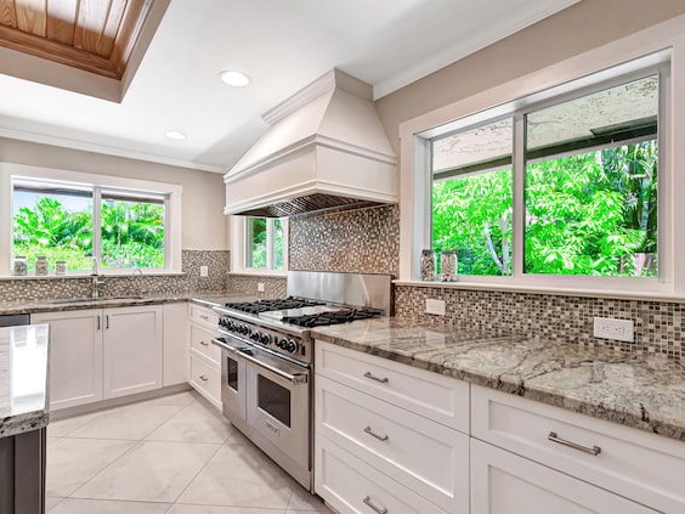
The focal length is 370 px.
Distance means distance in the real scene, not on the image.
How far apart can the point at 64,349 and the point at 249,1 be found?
2.89 metres

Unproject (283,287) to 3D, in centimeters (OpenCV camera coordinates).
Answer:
(-54, 28, 339)

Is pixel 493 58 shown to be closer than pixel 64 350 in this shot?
Yes

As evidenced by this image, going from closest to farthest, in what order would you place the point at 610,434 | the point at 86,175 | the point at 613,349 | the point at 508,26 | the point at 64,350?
the point at 610,434 < the point at 613,349 < the point at 508,26 < the point at 64,350 < the point at 86,175

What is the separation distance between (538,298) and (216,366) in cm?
240

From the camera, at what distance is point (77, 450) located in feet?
8.12

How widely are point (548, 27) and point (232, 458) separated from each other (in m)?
2.95

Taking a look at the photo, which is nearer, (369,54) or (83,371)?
(369,54)

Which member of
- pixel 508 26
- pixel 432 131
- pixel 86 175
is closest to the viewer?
pixel 508 26

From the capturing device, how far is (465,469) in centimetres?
121

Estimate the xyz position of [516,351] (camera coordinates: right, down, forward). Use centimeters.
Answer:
(68, 37, 141)

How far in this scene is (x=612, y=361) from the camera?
128 cm

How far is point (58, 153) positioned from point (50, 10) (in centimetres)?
168

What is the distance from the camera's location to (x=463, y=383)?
1.22 m

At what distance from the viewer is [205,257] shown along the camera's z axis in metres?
4.24

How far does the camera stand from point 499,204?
2.02 m

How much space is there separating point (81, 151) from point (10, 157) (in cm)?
52

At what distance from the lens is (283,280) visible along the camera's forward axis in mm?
3395

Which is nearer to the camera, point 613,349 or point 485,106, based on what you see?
point 613,349

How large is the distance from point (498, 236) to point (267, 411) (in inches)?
66.5

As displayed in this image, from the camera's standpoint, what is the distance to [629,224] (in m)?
1.55

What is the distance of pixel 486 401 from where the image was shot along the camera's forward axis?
1156mm

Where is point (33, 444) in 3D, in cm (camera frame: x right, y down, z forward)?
(-75, 45, 90)
